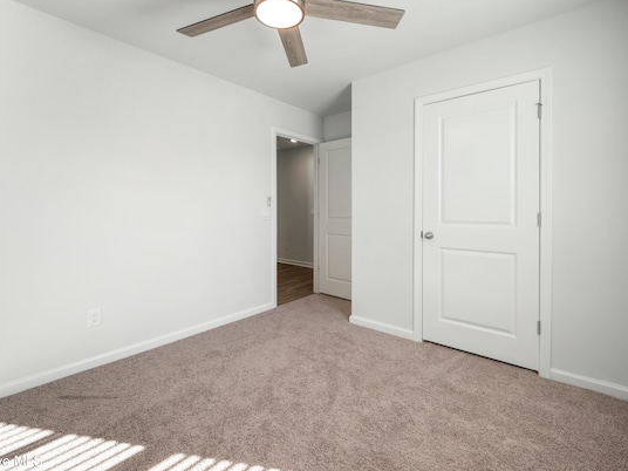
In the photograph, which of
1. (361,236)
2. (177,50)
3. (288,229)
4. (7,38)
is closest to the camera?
(7,38)

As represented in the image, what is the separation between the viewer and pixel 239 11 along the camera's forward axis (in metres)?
1.68

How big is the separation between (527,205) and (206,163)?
259 cm

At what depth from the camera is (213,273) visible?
122 inches

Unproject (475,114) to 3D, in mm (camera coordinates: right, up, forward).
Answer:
(1187, 896, 2428)

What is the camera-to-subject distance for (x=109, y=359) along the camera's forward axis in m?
2.39

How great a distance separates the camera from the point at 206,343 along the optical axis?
272 centimetres

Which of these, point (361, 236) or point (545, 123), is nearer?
point (545, 123)

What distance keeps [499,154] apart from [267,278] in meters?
2.48

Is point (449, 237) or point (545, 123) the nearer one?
point (545, 123)

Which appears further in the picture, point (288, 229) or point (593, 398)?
point (288, 229)

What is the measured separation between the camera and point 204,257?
3023 millimetres

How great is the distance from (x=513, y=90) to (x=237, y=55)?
81.6 inches

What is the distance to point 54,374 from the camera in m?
2.12

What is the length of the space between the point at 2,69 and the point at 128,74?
74 cm

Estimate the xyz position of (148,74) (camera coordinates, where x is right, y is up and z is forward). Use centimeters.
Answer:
(-131, 127, 256)

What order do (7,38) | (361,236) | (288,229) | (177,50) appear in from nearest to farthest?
(7,38) < (177,50) < (361,236) < (288,229)

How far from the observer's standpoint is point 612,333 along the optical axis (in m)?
1.99

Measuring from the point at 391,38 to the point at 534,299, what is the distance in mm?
2082

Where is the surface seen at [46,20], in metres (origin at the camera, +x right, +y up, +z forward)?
(-1.70, 1.36, 2.05)

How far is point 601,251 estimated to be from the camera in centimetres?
199

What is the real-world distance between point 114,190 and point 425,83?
101 inches

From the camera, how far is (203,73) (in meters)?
2.94
